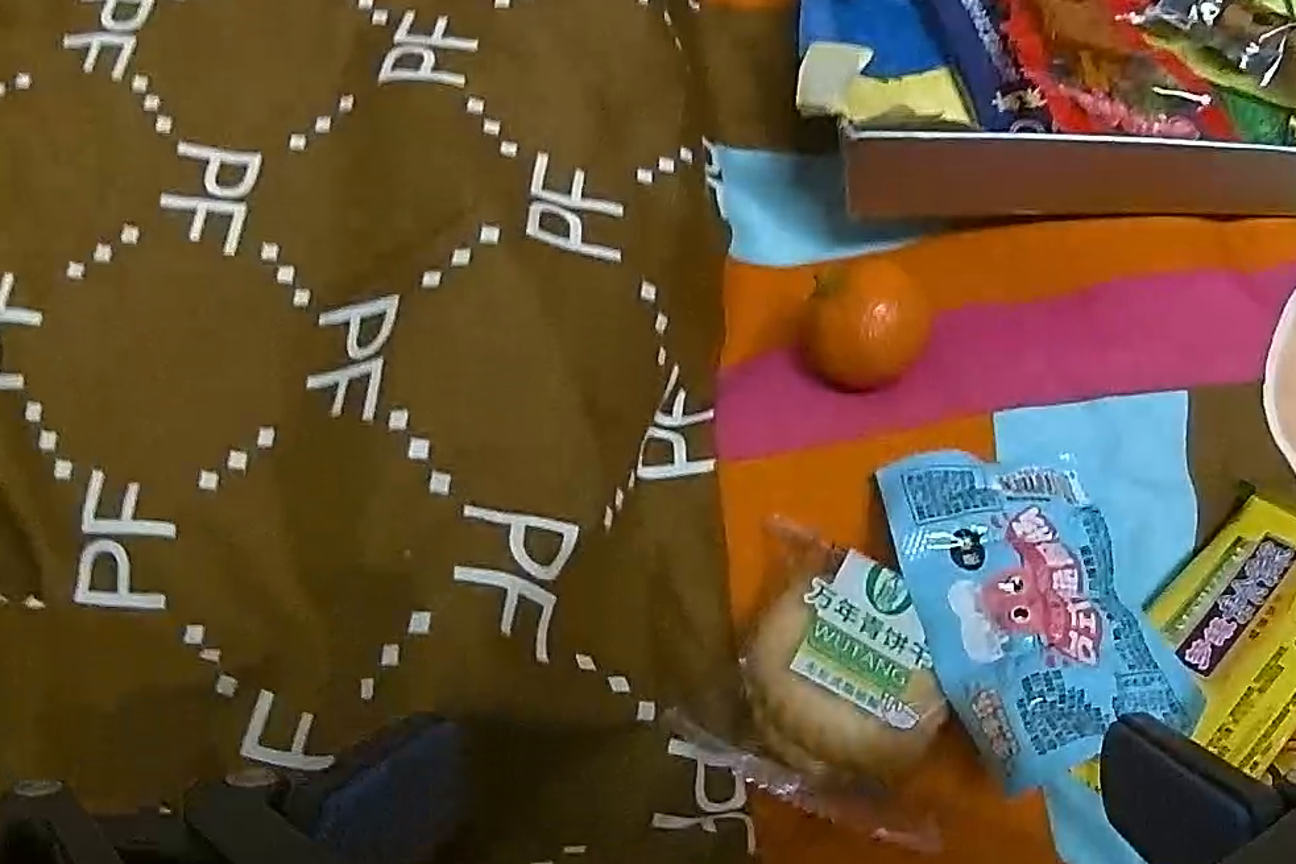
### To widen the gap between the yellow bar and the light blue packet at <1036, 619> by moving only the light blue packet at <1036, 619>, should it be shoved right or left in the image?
left

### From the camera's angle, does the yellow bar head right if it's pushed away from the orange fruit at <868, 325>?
yes

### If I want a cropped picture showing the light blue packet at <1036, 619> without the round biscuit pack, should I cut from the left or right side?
left

